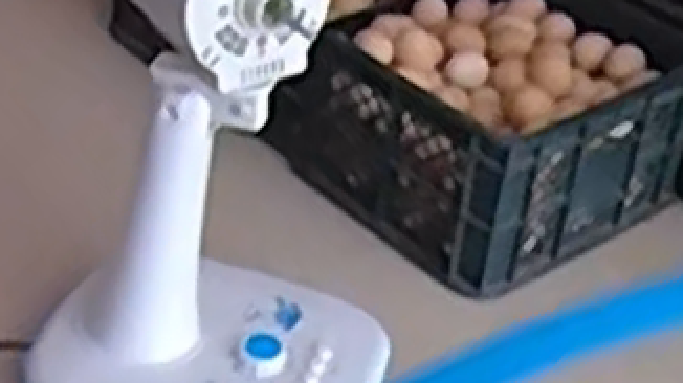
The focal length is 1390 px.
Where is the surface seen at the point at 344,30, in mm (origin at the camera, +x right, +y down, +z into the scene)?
(3, -168, 1444)

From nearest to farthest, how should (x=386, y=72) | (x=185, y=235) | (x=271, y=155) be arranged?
(x=185, y=235) < (x=386, y=72) < (x=271, y=155)

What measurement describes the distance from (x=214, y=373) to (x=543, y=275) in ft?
1.238

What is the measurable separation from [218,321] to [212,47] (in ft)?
1.030

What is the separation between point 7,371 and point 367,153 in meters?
0.424

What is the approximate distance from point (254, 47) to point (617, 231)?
58.5cm

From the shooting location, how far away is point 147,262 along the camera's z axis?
3.676 ft

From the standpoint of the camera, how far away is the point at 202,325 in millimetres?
1199

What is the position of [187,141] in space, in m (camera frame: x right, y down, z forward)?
(-0.118, -0.039, 1.062)

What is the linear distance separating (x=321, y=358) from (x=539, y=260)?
0.951ft

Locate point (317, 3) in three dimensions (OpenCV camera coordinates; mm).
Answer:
(-17, -136, 998)

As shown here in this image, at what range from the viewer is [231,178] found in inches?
61.01

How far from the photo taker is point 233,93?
39.87 inches

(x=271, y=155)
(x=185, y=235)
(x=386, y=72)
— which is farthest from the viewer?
(x=271, y=155)

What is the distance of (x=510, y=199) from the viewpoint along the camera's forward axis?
1298mm

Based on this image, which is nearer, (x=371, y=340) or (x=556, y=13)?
(x=371, y=340)

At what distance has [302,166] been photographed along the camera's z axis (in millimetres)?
1493

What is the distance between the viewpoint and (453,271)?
1.355 metres

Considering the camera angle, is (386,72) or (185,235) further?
(386,72)

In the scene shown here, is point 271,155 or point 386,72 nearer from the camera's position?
point 386,72

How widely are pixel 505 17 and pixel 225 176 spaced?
1.175ft

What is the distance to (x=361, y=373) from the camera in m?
1.177

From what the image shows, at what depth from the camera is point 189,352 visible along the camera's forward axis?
1.176 metres
